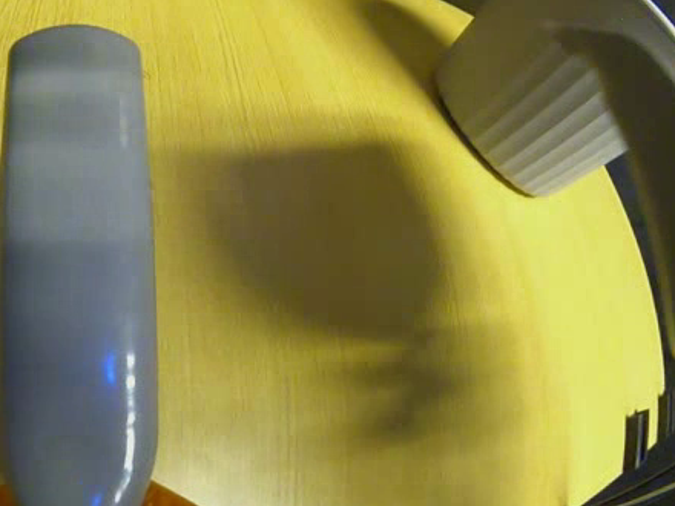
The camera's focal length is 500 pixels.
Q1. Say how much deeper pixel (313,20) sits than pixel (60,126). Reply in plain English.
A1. Along the optical axis, pixel (313,20) is offset behind pixel (60,126) by 13.0 inches.

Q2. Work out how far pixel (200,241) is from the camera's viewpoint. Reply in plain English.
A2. Pixel (200,241) appears at a camera distance of 9.8 inches.

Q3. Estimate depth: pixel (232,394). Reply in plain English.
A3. Relative to the camera, pixel (232,394) sits at a depth of 8.8 inches.

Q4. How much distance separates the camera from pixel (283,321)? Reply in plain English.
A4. Measured from the camera, pixel (283,321) is 10.1 inches away.

